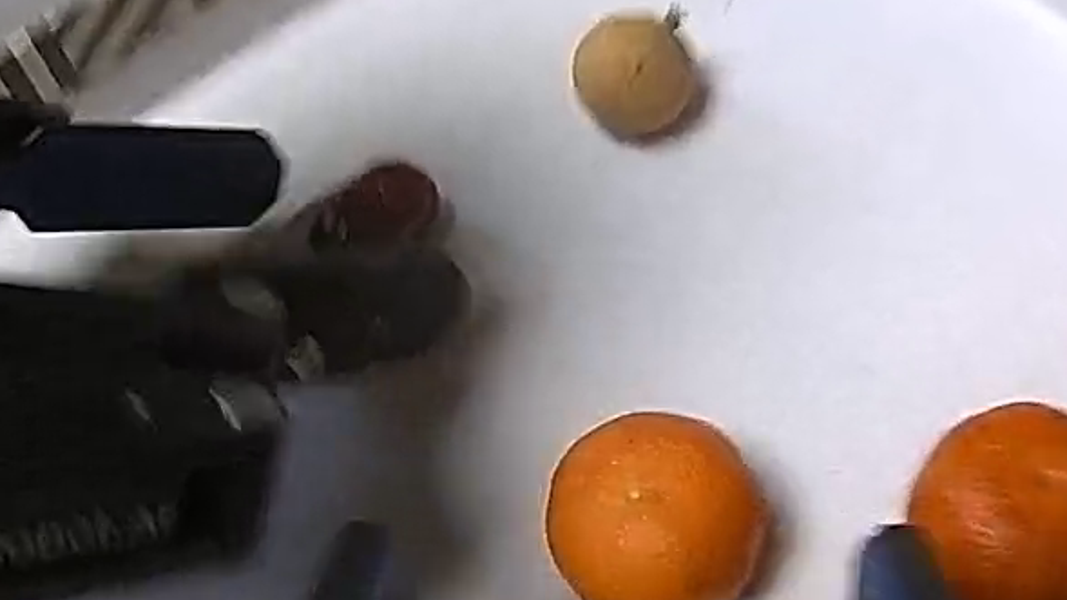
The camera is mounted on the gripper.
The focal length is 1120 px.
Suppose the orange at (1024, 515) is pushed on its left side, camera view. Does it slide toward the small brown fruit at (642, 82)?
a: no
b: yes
a
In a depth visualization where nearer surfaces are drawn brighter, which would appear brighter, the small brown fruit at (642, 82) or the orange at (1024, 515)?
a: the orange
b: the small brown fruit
a
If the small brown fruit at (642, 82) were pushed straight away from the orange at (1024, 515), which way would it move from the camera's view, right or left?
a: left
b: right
a
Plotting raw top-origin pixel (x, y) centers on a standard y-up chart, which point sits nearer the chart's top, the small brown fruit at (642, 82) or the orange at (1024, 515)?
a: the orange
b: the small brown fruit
a
